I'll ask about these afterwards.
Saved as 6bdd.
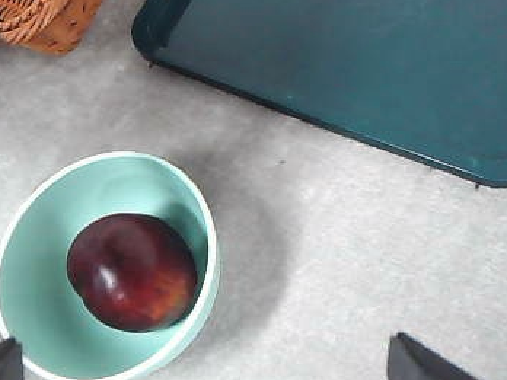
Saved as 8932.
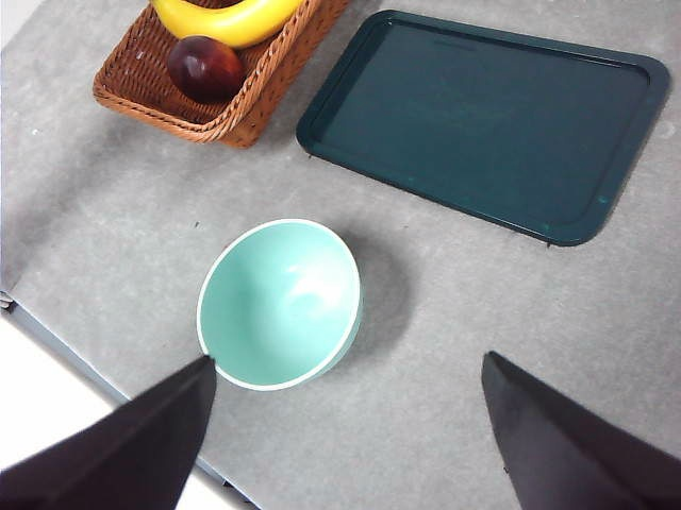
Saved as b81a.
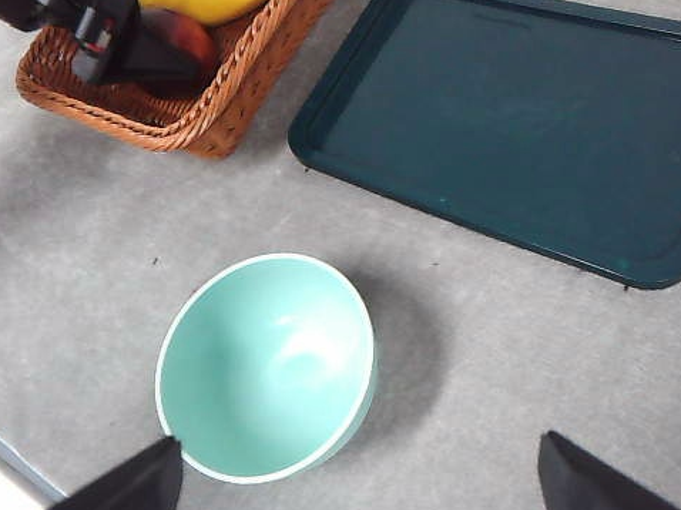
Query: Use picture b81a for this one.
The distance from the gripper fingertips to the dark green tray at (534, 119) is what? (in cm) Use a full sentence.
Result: The dark green tray at (534, 119) is located 31.6 centimeters from the end effector's fingertips.
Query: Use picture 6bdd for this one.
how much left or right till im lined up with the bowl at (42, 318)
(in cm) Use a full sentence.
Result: To be in line with the bowl at (42, 318), the fingertips should slide 8.3 centimeters to the left.
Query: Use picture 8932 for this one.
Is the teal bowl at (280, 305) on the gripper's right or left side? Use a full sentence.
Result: The teal bowl at (280, 305) is positioned to the gripper's left.
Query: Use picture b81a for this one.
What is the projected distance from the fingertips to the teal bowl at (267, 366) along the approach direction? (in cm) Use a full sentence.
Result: Along where the gripper points, the separation between its tips and the teal bowl at (267, 366) is 22.9 centimeters.
